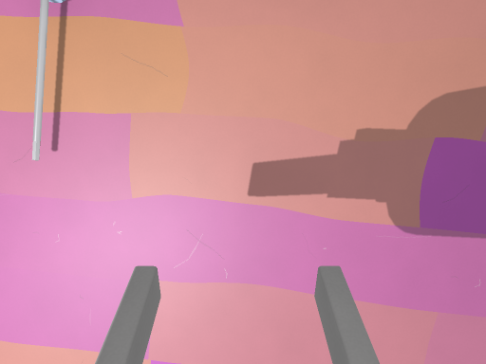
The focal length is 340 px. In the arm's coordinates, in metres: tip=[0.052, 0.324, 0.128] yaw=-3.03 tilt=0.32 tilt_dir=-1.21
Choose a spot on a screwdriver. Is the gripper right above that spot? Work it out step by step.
Screwdriver: pixel (40, 76)
Spot straight below the gripper: (248, 227)
Error right in the picture ≈ -0.103 m
Error up in the picture ≈ 0.079 m
Picture right, in the arm's axes = (cos(yaw), sin(yaw)) = (cos(-3.03), sin(-3.03)) = (-0.994, -0.111)
Picture up, in the arm's axes = (-sin(yaw), cos(yaw)) = (0.111, -0.994)
Move = error right · picture right + error up · picture up = -0.103 · (-0.994, -0.111) + 0.079 · (0.111, -0.994) = (0.111, -0.067) m
Target = tip + move = (0.052, 0.324) + (0.111, -0.067) = (0.163, 0.257) m
Length of the move = √(0.111² + (-0.067)²) = 0.130 m
Lined up (within 0.02 m)? 0.130 ≥ 0.02, so no
